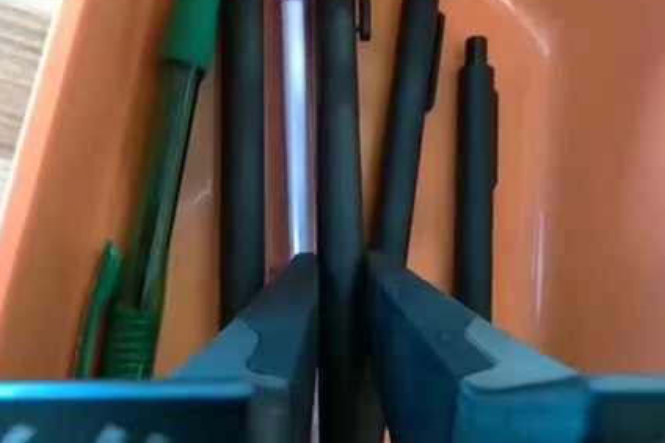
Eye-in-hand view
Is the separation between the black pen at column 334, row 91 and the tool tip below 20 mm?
No.
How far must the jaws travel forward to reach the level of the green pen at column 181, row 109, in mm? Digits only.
13
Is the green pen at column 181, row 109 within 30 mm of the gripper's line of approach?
No.
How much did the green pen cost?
I can't tell what the green pen cost from a photo.
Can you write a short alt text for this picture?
A gripper closes around one of several pens in an orange container.
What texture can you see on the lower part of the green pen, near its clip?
It has a series of raised ridges running around it.
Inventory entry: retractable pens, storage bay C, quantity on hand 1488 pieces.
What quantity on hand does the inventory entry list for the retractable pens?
1488 pieces
